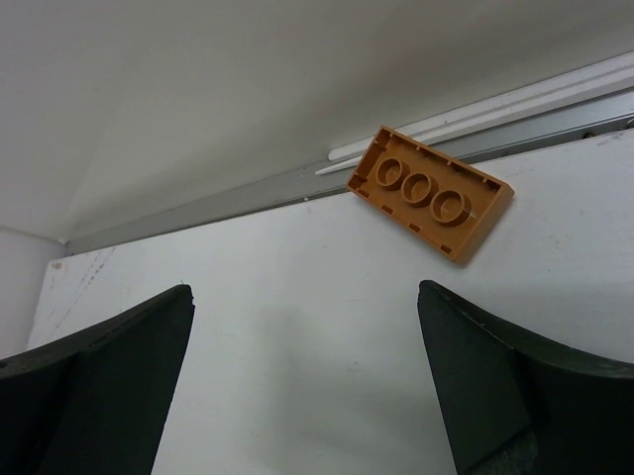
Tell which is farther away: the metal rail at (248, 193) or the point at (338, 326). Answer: the metal rail at (248, 193)
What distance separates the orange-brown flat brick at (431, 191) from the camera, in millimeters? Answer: 154 millimeters
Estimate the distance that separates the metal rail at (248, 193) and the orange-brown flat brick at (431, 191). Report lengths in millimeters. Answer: 161 millimeters
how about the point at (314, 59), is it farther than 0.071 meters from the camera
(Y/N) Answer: Y
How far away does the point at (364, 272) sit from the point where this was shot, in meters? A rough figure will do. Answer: 0.18 meters
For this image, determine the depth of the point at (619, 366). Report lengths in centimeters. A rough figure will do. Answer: 7 centimeters
